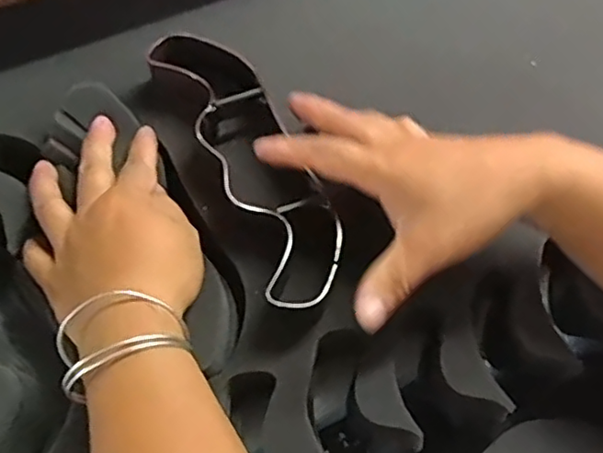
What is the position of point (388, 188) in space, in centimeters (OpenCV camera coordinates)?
(4.9, -1.9, 33.1)

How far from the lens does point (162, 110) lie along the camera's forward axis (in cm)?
43.9

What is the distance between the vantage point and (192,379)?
304 millimetres

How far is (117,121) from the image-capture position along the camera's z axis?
0.428 m

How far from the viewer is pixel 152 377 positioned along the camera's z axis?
0.295 m

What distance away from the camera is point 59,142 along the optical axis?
0.421 m

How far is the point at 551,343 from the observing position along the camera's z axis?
13.96 inches

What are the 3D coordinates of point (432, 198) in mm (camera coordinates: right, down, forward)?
(70, -13, 316)

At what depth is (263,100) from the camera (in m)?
0.409

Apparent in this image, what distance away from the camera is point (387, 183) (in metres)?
0.330

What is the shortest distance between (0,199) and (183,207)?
11.4 cm

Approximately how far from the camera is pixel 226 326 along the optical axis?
36.2 centimetres

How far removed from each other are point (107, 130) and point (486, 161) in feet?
0.813

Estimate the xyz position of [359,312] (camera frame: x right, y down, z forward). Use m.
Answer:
(0.032, 0.047, 0.311)
